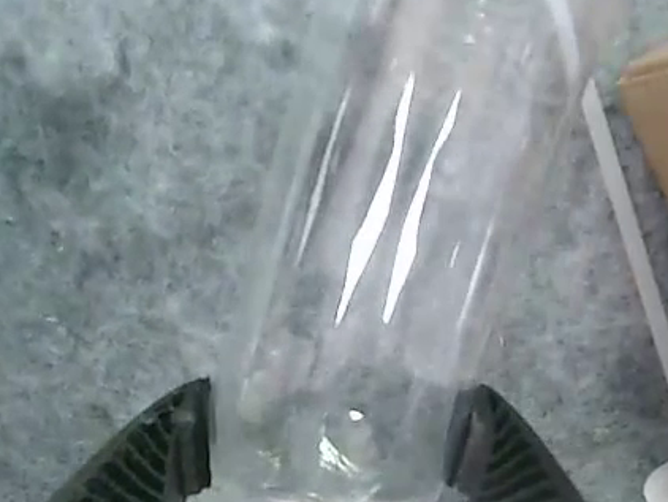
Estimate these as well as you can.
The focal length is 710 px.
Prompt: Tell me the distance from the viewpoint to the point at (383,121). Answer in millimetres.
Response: The point at (383,121) sits about 140 mm away.

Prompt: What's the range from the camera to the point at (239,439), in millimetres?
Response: That's 136 mm.

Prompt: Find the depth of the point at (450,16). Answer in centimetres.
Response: 14.0 cm.

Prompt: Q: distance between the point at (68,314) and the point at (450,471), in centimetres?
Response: About 7.8 cm, straight-line.

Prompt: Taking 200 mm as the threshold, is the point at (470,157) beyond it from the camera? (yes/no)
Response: no

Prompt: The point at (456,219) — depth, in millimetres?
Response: Roughly 144 mm.

